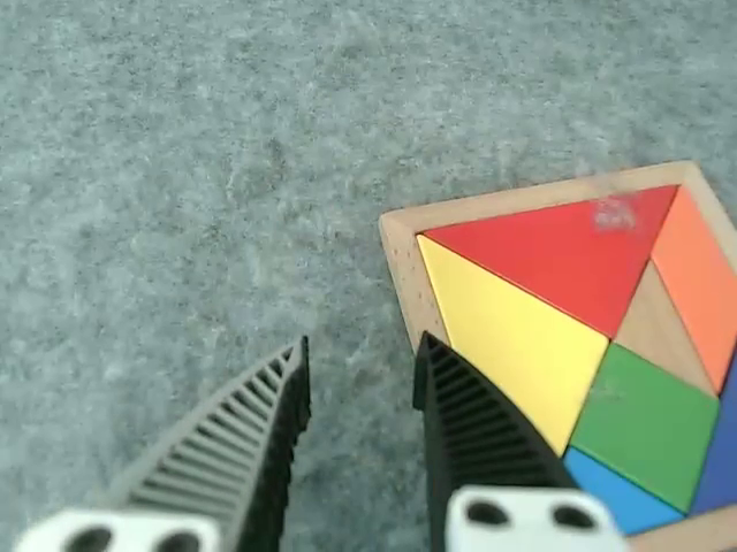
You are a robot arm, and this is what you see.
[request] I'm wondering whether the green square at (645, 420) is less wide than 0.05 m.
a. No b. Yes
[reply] b
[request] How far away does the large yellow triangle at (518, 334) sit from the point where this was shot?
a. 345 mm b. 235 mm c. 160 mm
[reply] c
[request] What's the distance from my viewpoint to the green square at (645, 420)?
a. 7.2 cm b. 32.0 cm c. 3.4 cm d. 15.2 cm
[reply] d
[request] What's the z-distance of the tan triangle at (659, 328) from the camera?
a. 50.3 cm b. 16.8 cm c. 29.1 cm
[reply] b
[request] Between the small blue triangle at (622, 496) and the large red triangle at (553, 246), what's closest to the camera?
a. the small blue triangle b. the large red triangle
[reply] a
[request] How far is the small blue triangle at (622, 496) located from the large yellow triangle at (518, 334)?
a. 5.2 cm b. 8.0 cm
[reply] a
